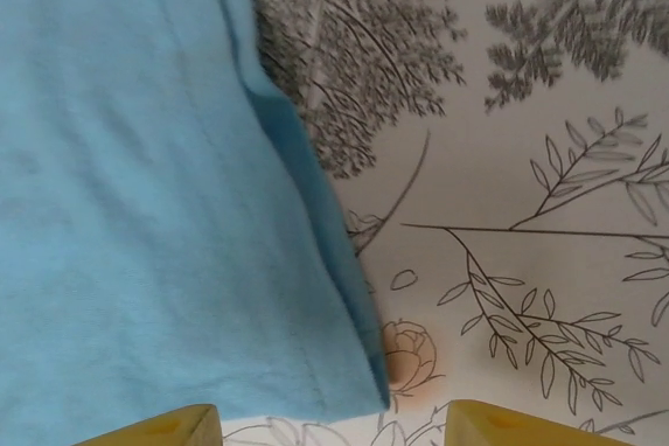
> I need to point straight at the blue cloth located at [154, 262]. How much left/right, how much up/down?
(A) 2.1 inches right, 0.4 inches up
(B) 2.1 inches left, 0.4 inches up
B
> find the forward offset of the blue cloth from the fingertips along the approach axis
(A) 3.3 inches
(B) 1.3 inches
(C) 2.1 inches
C
